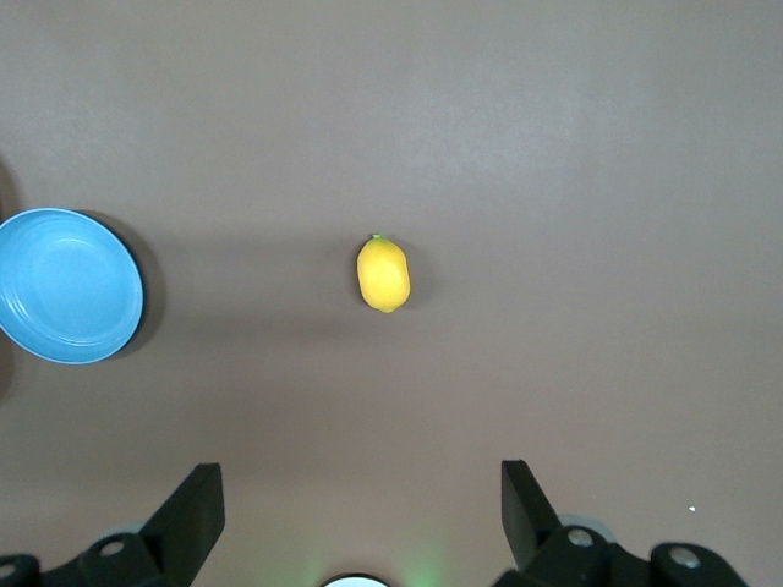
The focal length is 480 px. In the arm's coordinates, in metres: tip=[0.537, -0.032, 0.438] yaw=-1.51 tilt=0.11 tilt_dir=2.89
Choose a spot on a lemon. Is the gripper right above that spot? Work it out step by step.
Lemon: pixel (382, 265)
Spot straight below the gripper: (393, 272)
Error right in the picture ≈ -0.013 m
Error up in the picture ≈ 0.007 m
Picture right, in the arm's axes = (cos(yaw), sin(yaw)) = (cos(-1.51), sin(-1.51)) = (0.061, -0.998)
Picture up, in the arm's axes = (-sin(yaw), cos(yaw)) = (0.998, 0.061)
Move = error right * picture right + error up * picture up = -0.013 * (0.061, -0.998) + 0.007 * (0.998, 0.061) = (0.006, 0.013) m
New position = tip + move = (0.537, -0.032) + (0.006, 0.013) = (0.543, -0.019) m
Distance to move = sqrt(0.006^2 + 0.013^2) = 0.014 m
Lined up (within 0.02 m)? 0.014 < 0.02, so yes
